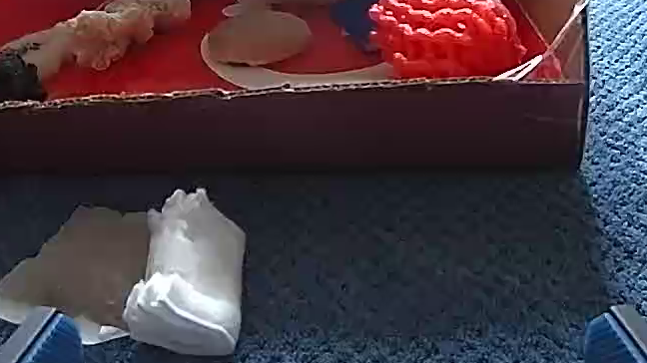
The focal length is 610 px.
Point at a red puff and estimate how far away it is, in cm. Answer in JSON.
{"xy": [437, 27], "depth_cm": 23.0}
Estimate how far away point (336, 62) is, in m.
0.305
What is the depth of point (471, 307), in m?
0.168
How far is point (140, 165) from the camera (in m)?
0.228
